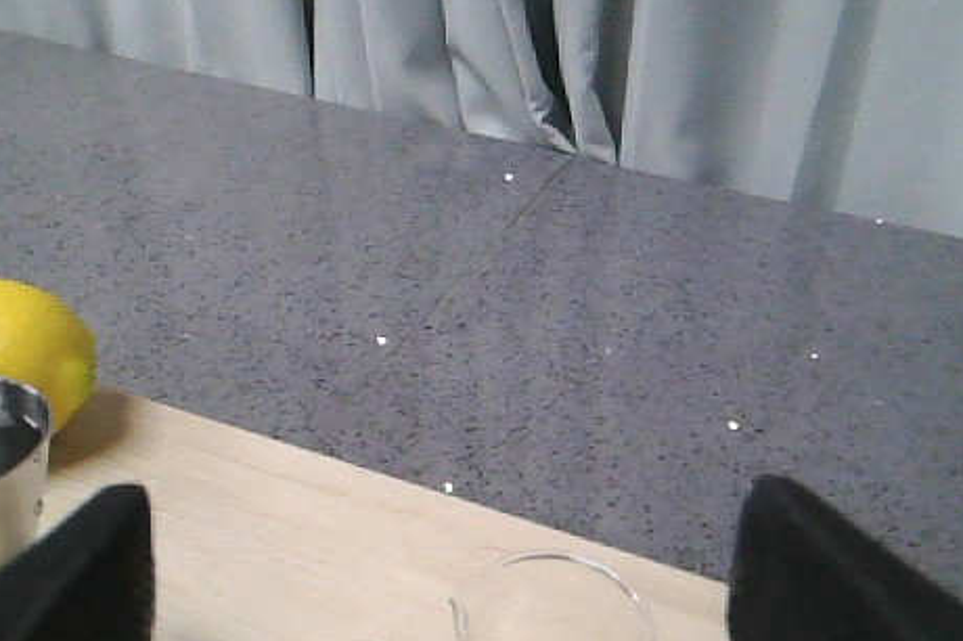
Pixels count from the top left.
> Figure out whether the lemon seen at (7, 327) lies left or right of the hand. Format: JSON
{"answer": "left"}
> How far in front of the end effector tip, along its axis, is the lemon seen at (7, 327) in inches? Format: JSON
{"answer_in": 9.1}
